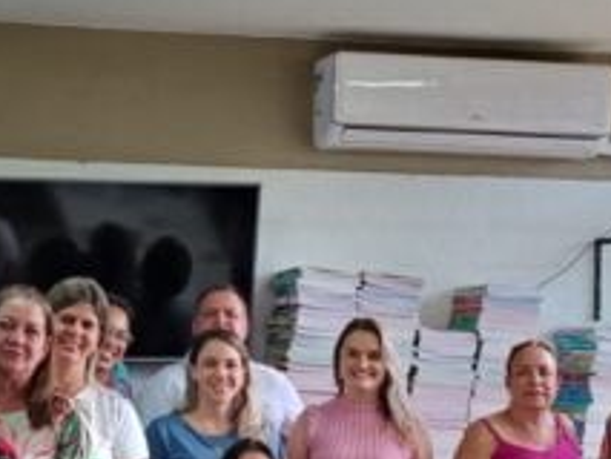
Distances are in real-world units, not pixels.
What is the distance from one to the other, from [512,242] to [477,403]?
80 cm

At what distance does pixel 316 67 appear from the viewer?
7.02 metres

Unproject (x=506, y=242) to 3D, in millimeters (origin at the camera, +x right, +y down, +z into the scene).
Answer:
(919, 67, 7295)

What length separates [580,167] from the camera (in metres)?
7.45

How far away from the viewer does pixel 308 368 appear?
6.63 m

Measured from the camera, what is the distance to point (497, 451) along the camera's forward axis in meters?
5.00

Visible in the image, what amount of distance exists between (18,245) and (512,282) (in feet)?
7.62

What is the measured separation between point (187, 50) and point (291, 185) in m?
0.75

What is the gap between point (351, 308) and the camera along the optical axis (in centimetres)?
684

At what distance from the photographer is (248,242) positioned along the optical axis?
679cm

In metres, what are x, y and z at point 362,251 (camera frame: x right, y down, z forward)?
(0.25, 0.10, 7.06)

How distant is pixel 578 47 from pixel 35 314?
415 centimetres

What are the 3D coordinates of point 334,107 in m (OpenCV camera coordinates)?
(0.11, -0.52, 6.79)

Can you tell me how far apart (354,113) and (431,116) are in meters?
0.36

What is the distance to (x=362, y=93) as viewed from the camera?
683 cm

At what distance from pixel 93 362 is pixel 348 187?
117 inches

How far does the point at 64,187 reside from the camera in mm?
6544

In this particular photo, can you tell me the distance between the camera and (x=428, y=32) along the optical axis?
6990 millimetres
